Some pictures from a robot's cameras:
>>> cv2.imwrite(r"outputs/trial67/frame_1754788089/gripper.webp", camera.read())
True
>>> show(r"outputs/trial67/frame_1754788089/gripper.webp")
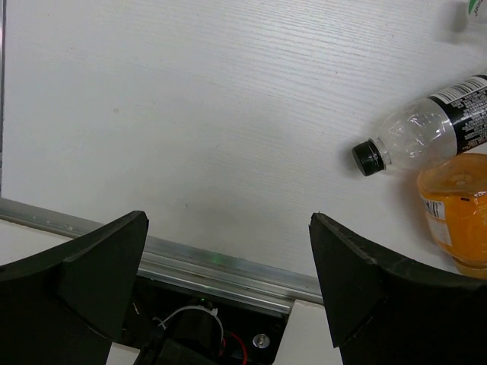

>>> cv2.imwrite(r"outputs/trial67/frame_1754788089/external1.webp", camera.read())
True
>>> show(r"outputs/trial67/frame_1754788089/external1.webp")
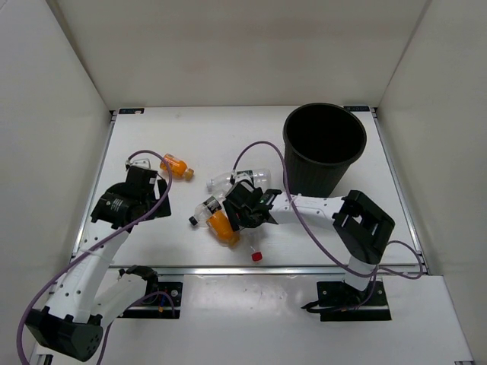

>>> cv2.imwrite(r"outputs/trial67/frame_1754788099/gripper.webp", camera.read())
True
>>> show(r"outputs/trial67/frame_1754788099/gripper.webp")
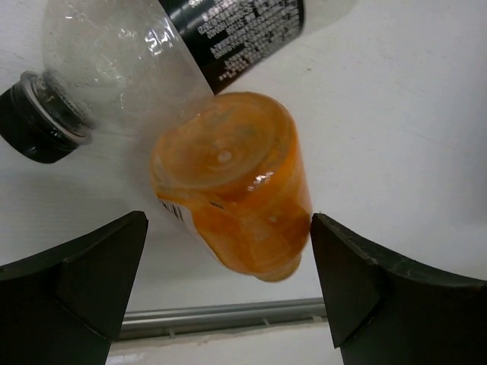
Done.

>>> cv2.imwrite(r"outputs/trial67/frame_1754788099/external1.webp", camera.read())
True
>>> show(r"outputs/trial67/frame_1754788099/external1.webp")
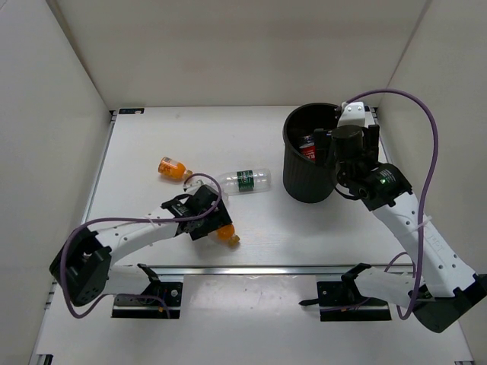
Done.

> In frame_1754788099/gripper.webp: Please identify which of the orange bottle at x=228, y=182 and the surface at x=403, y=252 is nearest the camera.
orange bottle at x=228, y=182
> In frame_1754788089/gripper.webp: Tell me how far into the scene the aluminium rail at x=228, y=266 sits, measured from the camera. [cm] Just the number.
34.2
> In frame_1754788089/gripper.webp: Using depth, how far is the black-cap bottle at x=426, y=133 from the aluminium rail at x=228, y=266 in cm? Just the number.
23.5
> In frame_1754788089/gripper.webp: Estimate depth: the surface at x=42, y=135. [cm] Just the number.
31.7
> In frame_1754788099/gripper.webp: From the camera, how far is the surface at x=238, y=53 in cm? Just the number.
9.9
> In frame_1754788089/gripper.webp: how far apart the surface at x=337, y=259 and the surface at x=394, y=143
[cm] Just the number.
18.1
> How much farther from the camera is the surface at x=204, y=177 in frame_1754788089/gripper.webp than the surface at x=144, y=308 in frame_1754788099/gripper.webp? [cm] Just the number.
10.0
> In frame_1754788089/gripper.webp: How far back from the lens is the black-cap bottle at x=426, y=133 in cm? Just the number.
23.5
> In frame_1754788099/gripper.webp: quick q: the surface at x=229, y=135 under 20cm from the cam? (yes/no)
yes
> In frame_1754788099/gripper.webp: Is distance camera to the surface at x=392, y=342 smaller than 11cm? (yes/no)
yes
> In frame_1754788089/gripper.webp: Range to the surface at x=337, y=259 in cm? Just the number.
10.9
